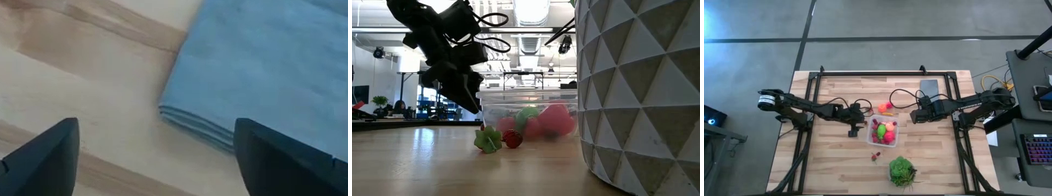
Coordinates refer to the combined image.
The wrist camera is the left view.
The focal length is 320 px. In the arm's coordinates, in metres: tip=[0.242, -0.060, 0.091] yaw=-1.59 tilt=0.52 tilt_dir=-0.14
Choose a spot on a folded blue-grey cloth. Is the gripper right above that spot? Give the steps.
Folded blue-grey cloth: pixel (296, 29)
Spot straight below the gripper: (140, 129)
Error right in the image: about 0.111 m
Error up in the image: about 0.071 m
Image right, in the arm's axes = (cos(yaw), sin(yaw)) = (cos(-1.59), sin(-1.59)) = (-0.019, -1.000)
Image up, in the arm's axes = (-sin(yaw), cos(yaw)) = (1.000, -0.019)
Move = error right * image right + error up * image up = 0.111 * (-0.019, -1.000) + 0.071 * (1.000, -0.019) = (0.069, -0.112) m
New position = tip + move = (0.242, -0.060) + (0.069, -0.112) = (0.311, -0.172) m
Distance to move = sqrt(0.069^2 + (-0.112)^2) = 0.132 m
Lined up (within 0.02 m)? 0.132 >= 0.02, so no
